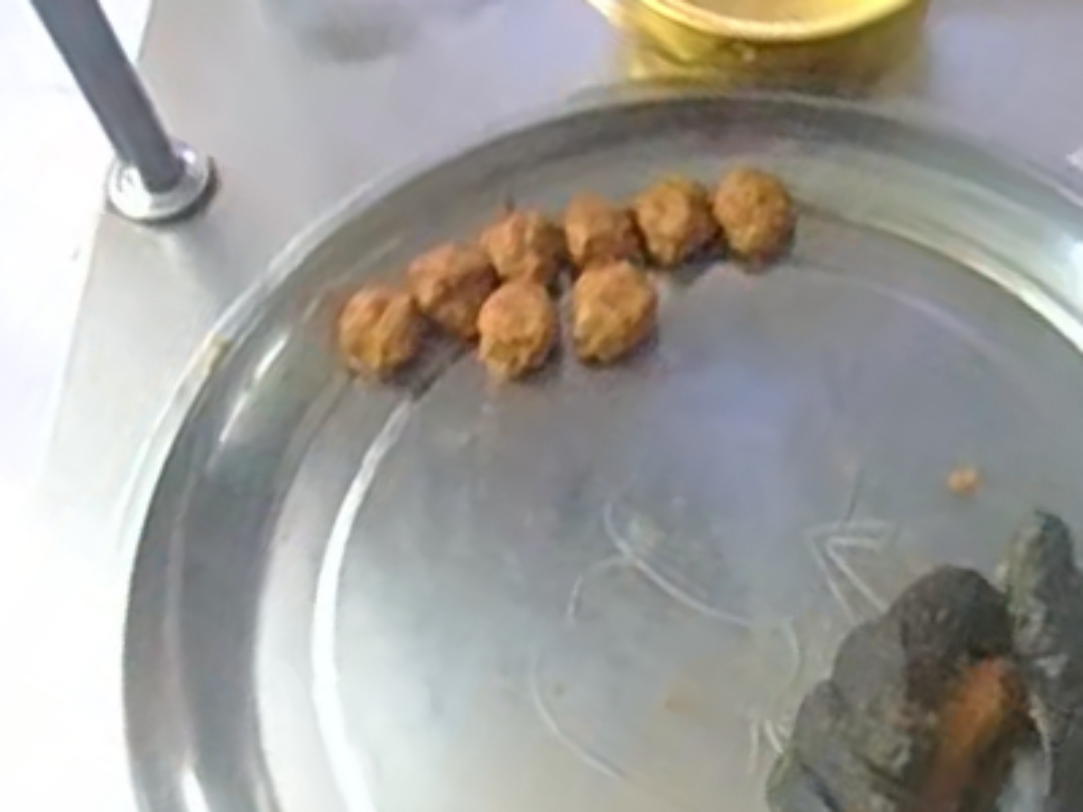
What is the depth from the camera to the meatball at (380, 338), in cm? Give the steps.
Opposite edges: (381, 283), (381, 380)
Physical size parallel to the image plane ≈ 4.3 cm
Apparent size = 380 - 283 = 97 px
Focal length ≈ 1580 px
Distance = focal length · physical size / apparent size = 1580 · 4.3 / 97 = 70.0 cm
